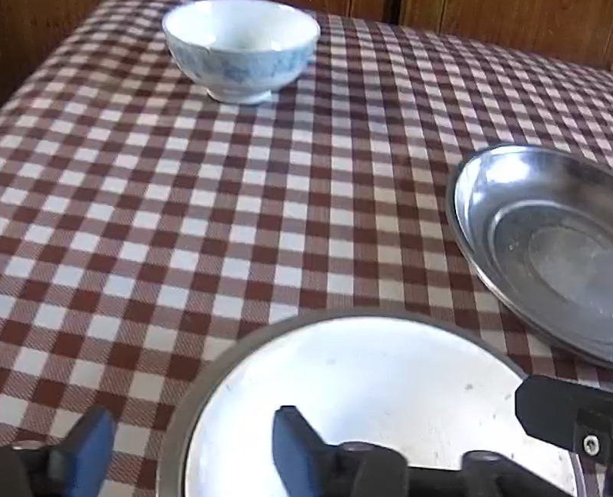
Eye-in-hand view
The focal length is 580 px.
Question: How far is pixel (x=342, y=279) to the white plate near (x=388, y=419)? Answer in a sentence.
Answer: The distance separating pixel (x=342, y=279) and the white plate near (x=388, y=419) is roughly 11.7 centimeters.

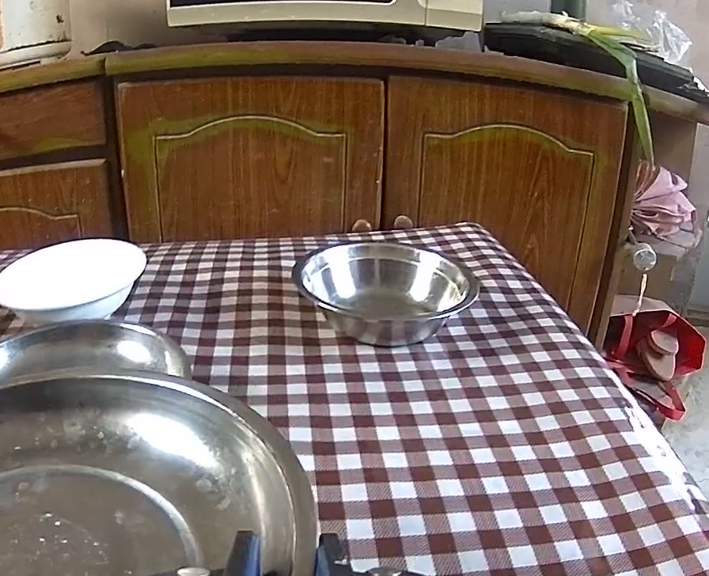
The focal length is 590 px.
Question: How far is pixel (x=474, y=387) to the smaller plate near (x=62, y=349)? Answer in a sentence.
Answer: The distance separating pixel (x=474, y=387) and the smaller plate near (x=62, y=349) is roughly 35.0 centimeters.

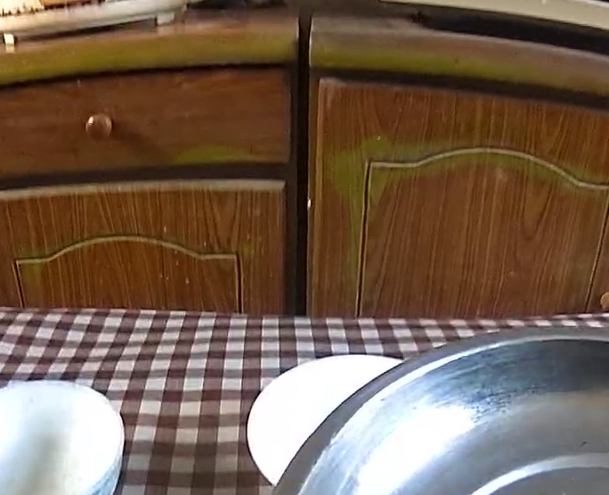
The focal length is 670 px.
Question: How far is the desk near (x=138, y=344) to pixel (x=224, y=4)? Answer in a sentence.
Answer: The distance separating the desk near (x=138, y=344) and pixel (x=224, y=4) is roughly 63.4 centimeters.

